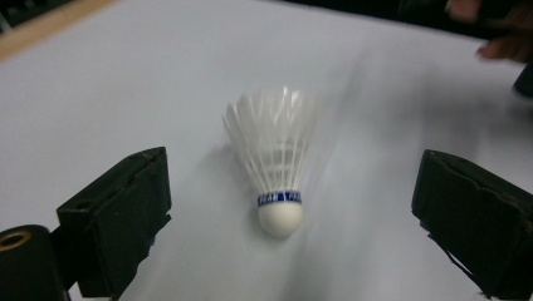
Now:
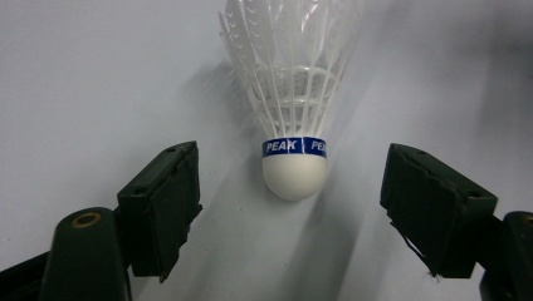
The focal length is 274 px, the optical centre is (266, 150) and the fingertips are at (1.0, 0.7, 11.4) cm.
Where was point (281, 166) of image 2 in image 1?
[270, 211]
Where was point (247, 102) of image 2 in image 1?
[244, 171]
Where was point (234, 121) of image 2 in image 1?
[237, 185]
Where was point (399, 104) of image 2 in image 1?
[356, 163]
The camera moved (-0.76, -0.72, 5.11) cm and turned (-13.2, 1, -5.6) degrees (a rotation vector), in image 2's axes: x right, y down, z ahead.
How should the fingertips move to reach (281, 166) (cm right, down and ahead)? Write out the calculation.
Same point in image 1: (270, 211)
Lens distortion: small
Corrected for the turn = (270, 211) rotated by (13.2, -1, 5.6) degrees = (262, 147)
Shift in x = 262 - 281 = -19 px
Pixels from centre = 262 - 266 = -4 px
Depth = (focal length * move right - pixels from centre * move ahead) / shift = (274 * (-0.76) - (-4) * 5.11) / (-19) = (-208.24 - (-20.44)) / (-19) = -187.8 / (-19) = 9.9 cm
Right of the camera = (x - centre x) * depth / focal length = (281 - 266) * 9.9 / 274 = 0.5 cm
Down from the camera = (y - centre y) * depth / focal length = (166 - 150) * 9.9 / 274 = 0.6 cm
Offset = (right, down, depth) - fingertips = (0.5, 0.6, 9.9) - (1.0, 0.7, 11.4) = (-0.5, -0.1, -1.5) cm
If I closed now, would that point be between the fingertips? yes
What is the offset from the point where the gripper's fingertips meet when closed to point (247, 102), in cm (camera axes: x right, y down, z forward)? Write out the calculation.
Same point in image 1: (244, 171)
Lens distortion: small
Corrected for the turn = (244, 171) rotated by (13.2, -1, 5.6) degrees = (240, 105)
Shift in x = 240 - 247 = -7 px, too small to triangulate
Estimated depth ~ 13.9 cm
Right of the camera = (x - centre x) * depth / focal length = (247 - 266) * 13.9 / 274 = -1.0 cm
Down from the camera = (y - centre y) * depth / focal length = (102 - 150) * 13.9 / 274 = -2.4 cm
Offset = (right, down, depth) - fingertips = (-1.0, -2.4, 13.9) - (1.0, 0.7, 11.4) = (-2.0, -3.1, 2.5) cm
If I closed now, would that point be between the fingertips? no
